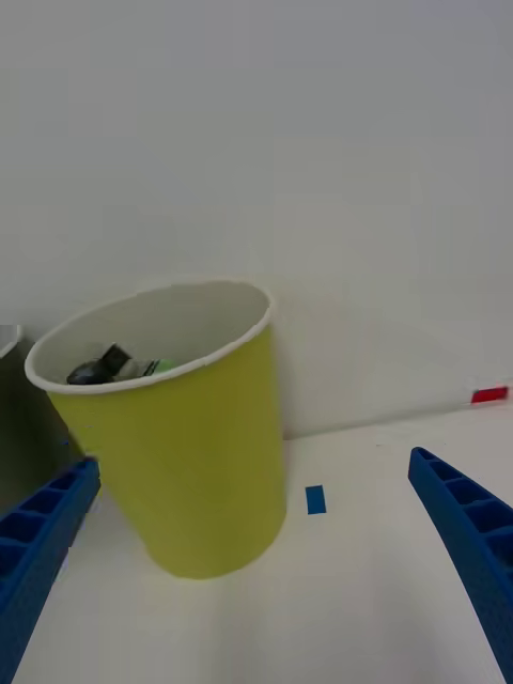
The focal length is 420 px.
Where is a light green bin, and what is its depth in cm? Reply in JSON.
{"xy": [202, 471], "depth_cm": 32.0}
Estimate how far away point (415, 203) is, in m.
0.416
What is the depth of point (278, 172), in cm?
39.5
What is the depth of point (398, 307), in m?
0.468
